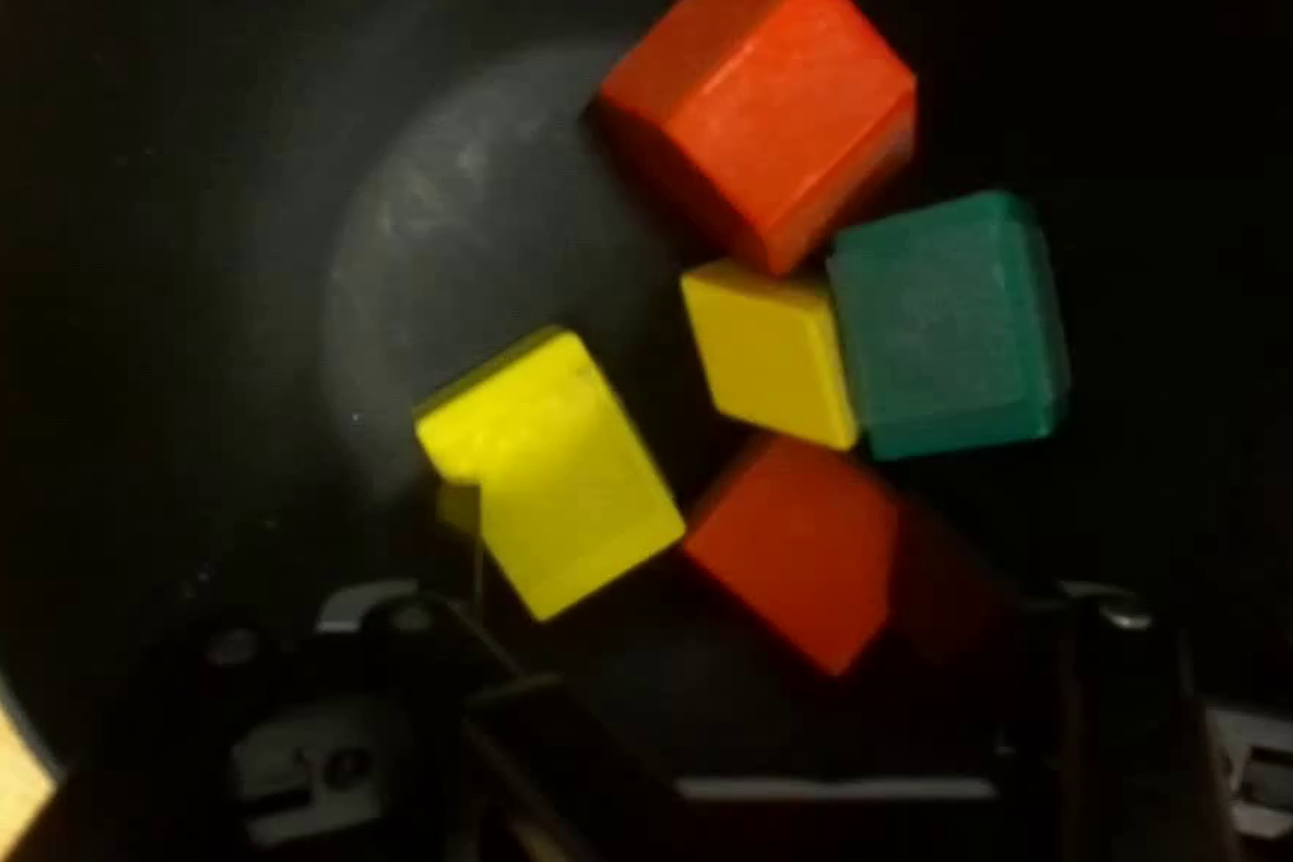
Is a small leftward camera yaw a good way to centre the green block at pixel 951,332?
no
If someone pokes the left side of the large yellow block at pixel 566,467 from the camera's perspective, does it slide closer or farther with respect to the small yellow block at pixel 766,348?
closer
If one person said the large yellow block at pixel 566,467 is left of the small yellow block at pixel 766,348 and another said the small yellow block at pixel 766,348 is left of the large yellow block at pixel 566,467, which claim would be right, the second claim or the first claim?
the first claim
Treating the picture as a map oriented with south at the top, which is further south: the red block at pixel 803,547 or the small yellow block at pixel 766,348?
the small yellow block
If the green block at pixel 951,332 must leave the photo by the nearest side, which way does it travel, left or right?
right
